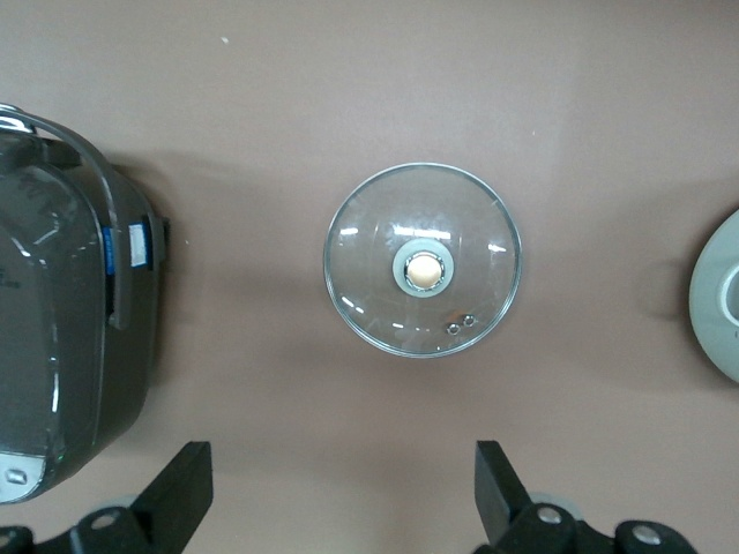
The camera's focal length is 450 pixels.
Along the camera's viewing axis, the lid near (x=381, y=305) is 56.5 centimeters out.
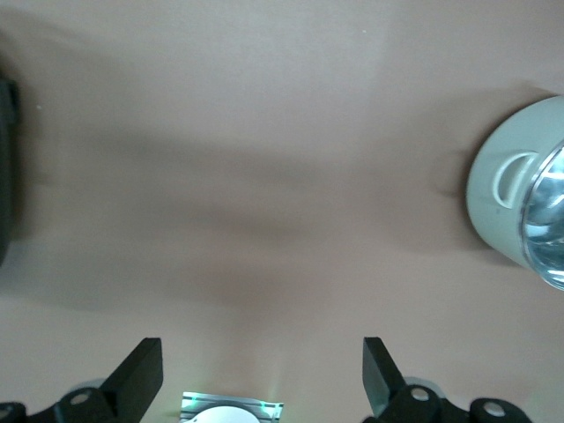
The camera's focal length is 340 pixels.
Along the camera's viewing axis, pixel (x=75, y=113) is 45.6 centimeters out.
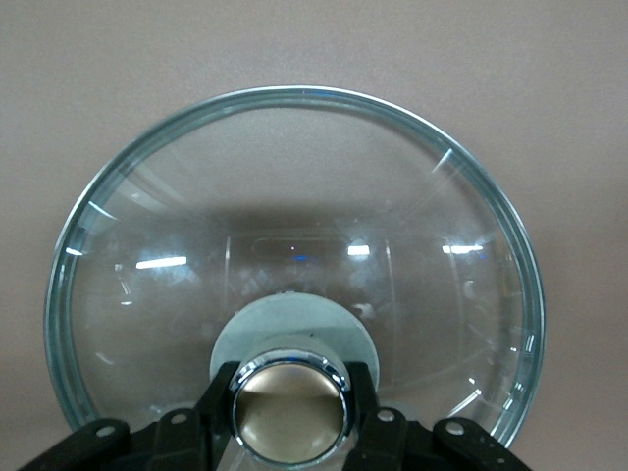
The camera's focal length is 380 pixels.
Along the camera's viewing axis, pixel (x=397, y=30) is 18.0 centimeters out.
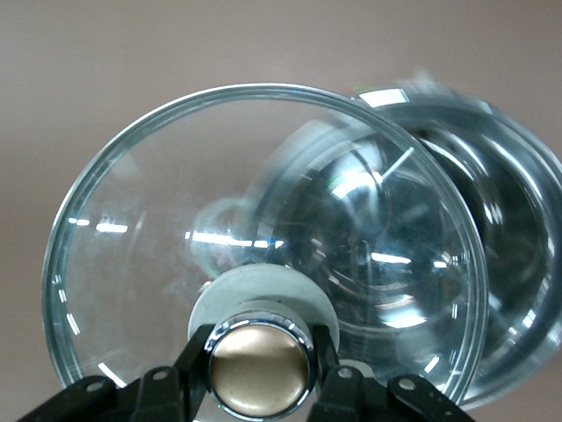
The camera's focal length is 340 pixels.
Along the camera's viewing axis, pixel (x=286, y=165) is 19.4 centimeters out.
